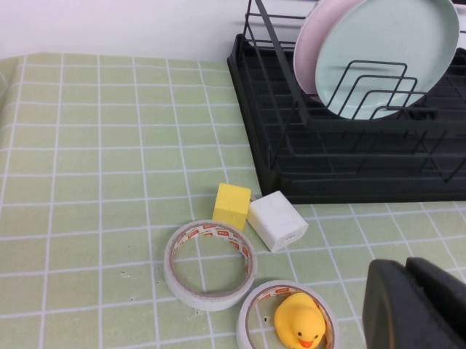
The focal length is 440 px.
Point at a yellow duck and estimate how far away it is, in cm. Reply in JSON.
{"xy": [300, 323], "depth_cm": 39.1}
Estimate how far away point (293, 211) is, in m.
0.484
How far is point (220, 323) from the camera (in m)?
0.417
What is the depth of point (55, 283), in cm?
41.7
